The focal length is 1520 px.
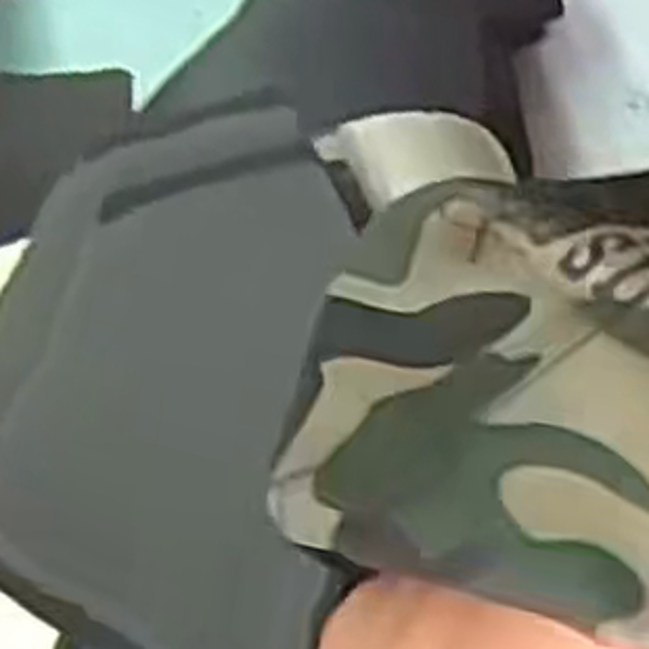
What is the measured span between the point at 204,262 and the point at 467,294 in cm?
13.8

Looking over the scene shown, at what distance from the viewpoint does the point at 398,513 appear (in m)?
0.227

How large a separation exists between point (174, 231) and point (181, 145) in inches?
0.96

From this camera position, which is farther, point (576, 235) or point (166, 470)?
point (166, 470)

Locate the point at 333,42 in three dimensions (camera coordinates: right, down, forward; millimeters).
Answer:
(3, -101, 541)

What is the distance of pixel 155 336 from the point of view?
0.392 meters

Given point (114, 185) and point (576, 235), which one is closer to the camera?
point (576, 235)

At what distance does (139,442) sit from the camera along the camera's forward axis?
384 millimetres

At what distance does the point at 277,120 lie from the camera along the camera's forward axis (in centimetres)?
39.3

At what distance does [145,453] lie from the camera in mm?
382

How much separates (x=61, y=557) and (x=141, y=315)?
6.3 cm

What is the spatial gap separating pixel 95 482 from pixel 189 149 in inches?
3.46

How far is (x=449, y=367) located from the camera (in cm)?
25.6

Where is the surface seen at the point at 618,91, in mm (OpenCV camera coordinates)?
(113, -89, 576)

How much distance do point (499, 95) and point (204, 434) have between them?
215mm

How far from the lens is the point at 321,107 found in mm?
541

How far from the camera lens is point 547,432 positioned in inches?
8.74

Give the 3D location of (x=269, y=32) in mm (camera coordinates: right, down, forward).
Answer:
(-20, -105, 545)

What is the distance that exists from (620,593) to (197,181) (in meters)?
0.217

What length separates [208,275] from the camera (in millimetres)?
390
